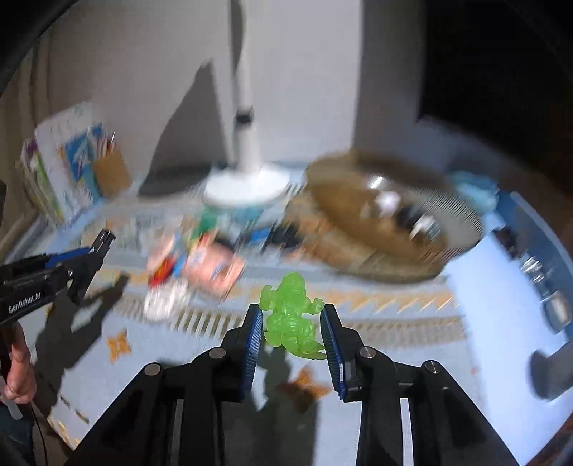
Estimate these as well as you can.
Between pixel column 383, row 365 and pixel column 430, row 205, the nearer to the camera turns out to be pixel column 383, row 365.
Ranking pixel column 201, row 368 and pixel column 285, row 112 by depth, the farther comes out as pixel column 285, row 112.
From where the picture was taken, pixel column 355, row 308 is about 21.1 cm away.
